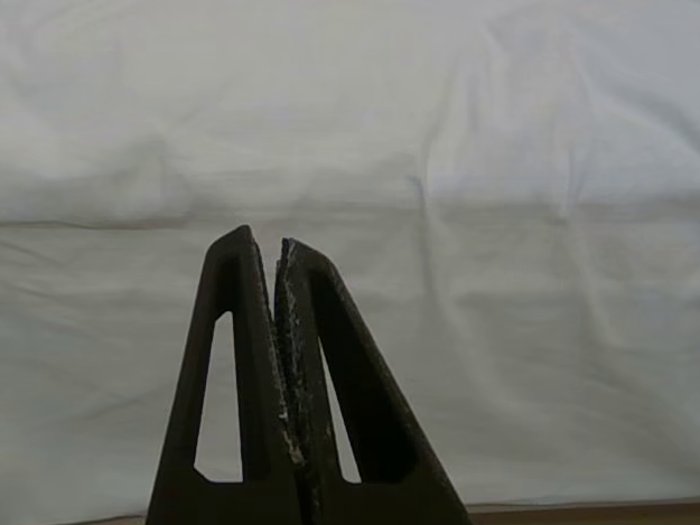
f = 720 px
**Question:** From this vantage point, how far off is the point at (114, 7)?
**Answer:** around 39.9 cm

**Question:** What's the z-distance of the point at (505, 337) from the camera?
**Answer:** around 39.7 cm

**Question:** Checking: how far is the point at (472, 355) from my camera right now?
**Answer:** around 39.8 cm

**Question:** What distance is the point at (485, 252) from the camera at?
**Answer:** around 36.9 cm

